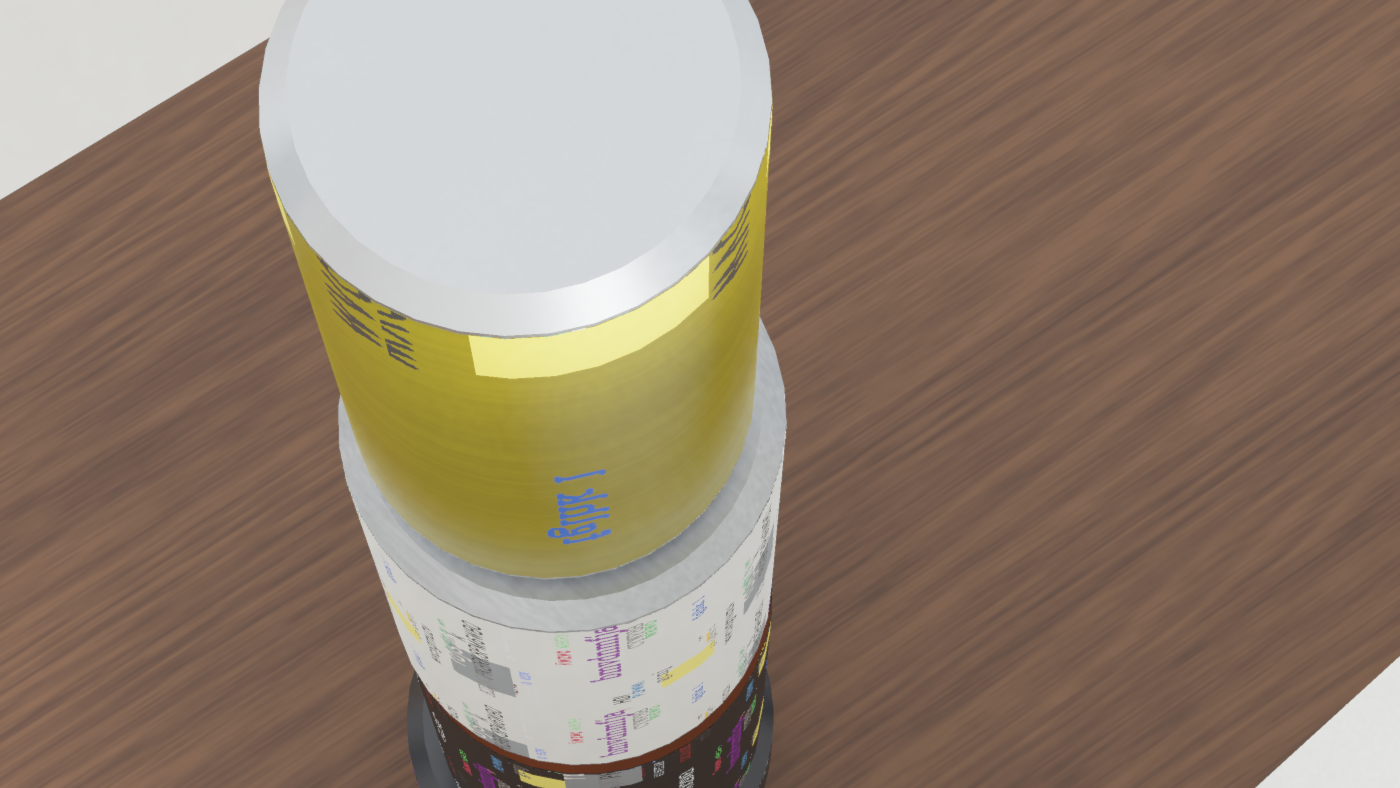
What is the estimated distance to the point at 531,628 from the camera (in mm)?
506

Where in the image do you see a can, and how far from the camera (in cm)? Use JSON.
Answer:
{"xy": [530, 257], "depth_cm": 39.2}

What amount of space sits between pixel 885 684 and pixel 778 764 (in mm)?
33

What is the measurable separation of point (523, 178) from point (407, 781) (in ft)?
1.247

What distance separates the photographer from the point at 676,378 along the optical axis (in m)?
0.430

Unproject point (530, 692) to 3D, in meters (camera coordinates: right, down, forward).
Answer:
(-0.030, 0.052, 0.548)

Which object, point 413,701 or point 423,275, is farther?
point 413,701

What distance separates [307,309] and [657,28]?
0.401 meters

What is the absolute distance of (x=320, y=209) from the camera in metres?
0.395

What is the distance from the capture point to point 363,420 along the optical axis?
1.519 ft

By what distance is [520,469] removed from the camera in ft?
1.461

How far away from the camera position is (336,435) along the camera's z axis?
0.781 m

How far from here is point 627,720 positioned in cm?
57.2

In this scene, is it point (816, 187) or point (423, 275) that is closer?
point (423, 275)

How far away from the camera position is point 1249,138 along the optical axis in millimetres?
808

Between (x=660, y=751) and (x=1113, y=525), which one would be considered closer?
(x=660, y=751)

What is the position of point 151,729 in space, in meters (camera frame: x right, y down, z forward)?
(-0.132, 0.081, 0.757)

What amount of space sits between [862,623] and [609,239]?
1.260 ft
